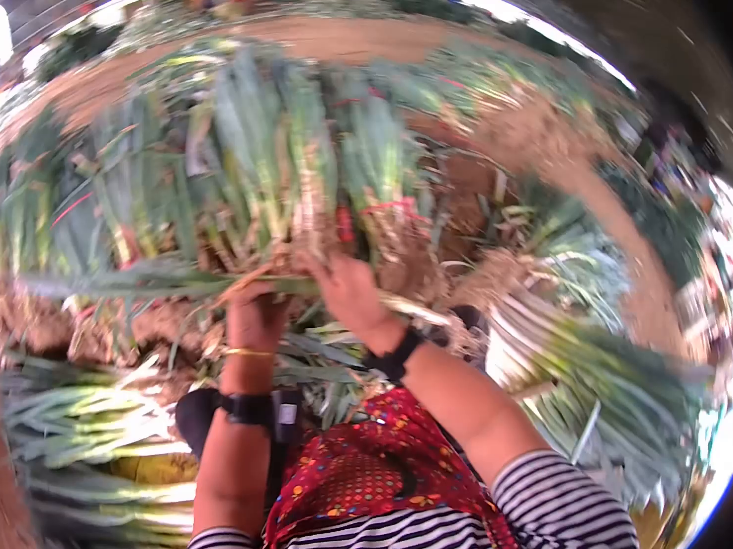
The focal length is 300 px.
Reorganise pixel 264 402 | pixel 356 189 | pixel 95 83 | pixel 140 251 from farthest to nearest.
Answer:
1. pixel 95 83
2. pixel 356 189
3. pixel 140 251
4. pixel 264 402

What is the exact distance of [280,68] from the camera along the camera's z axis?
861 mm

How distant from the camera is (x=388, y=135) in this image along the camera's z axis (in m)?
0.971

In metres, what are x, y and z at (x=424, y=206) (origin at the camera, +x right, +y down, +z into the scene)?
(0.241, -0.270, 1.193)

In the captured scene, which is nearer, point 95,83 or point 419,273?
point 419,273

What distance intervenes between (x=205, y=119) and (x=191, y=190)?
0.985 feet

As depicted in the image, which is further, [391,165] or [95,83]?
[95,83]

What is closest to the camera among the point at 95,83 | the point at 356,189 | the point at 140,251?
the point at 140,251

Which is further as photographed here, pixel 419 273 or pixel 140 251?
pixel 419 273

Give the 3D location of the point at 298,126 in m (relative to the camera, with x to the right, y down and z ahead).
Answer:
(-0.196, -0.453, 0.832)

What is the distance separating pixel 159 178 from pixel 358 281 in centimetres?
81.8

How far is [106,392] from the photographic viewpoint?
24.22 inches

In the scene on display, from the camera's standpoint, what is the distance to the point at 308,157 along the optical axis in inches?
32.89

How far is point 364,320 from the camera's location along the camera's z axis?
0.343 meters

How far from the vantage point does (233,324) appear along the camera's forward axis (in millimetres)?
331

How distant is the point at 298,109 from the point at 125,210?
0.636 m

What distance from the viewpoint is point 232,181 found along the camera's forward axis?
33.87 inches

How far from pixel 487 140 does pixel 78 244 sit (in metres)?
2.112

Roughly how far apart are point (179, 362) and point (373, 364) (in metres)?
0.680

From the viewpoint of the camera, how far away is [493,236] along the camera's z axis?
1.330 meters

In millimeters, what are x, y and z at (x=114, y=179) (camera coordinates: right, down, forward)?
(-784, -306, 679)

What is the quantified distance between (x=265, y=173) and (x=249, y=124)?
17.1 centimetres

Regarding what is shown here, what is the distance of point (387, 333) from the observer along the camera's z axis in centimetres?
34.3
